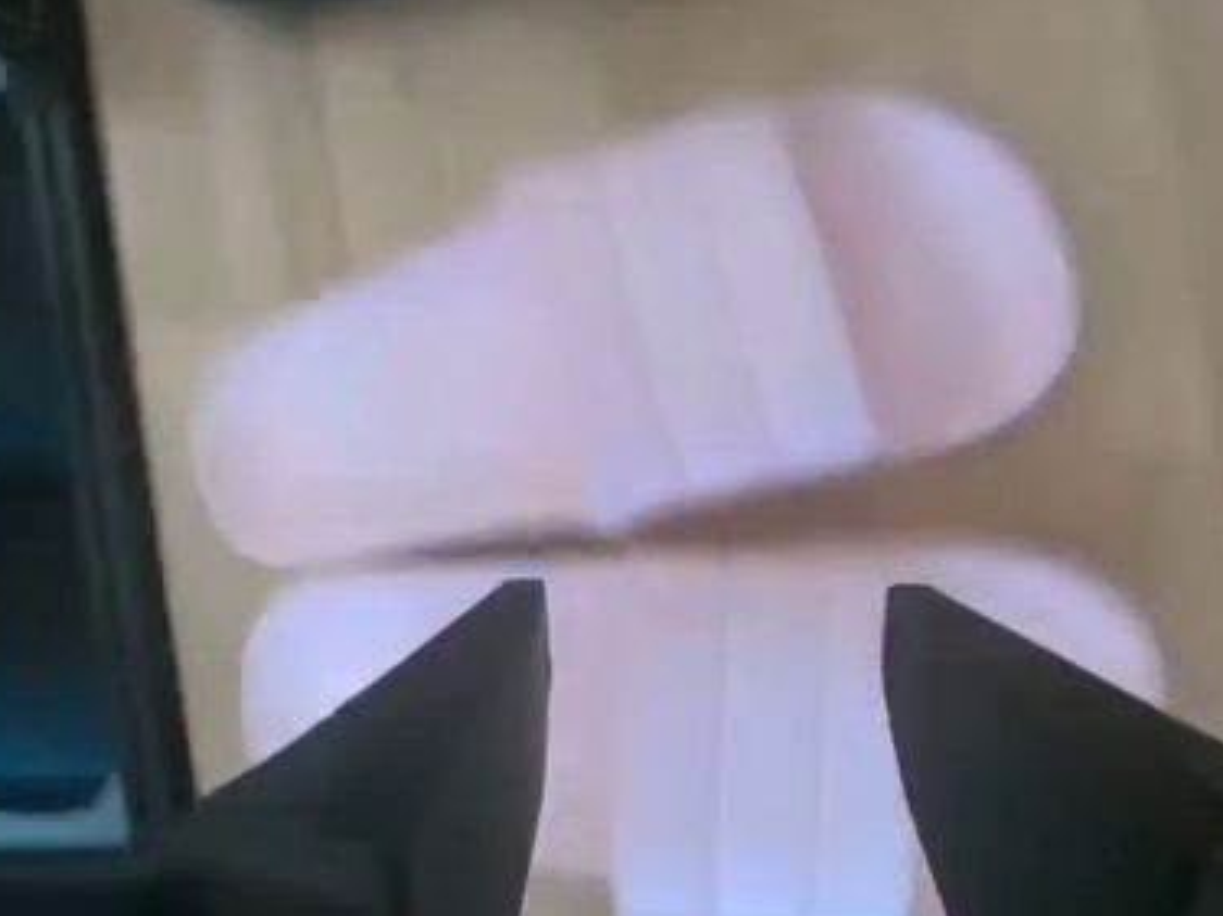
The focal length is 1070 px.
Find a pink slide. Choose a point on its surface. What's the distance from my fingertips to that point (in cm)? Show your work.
Where the fingertips would meet: at (738, 651), depth ≈ 10.9 cm
Pink slide: at (745, 308), depth ≈ 30.9 cm
Forward = object depth − fingertip depth = 30.9 − 10.9 = 20.0 cm
Right of the fingertips ≈ 2.1 cm
Down from the fingertips ≈ -6.5 cm
Distance = √(forward² + right² + down²) = √(20.0² + 2.1² + (-6.5)²) = 21.1 cm
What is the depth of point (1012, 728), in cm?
7.9
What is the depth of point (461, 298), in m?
0.34
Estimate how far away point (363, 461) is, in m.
0.35
